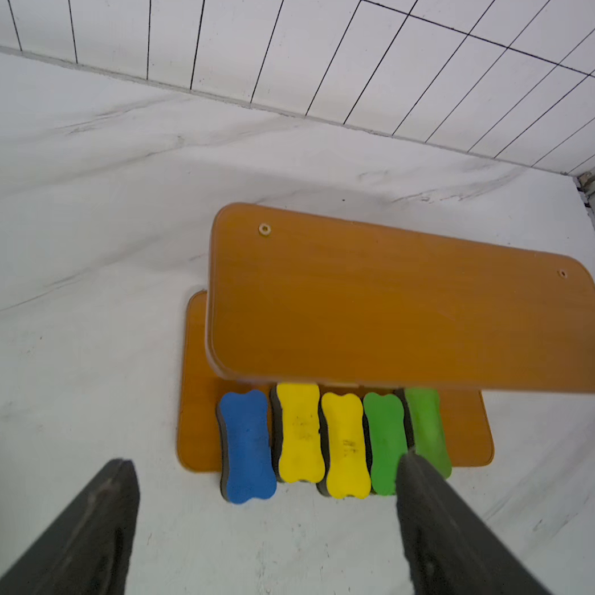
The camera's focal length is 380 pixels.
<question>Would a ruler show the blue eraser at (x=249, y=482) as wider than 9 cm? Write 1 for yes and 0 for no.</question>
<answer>0</answer>
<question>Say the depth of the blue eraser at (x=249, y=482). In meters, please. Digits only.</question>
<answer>0.270</answer>
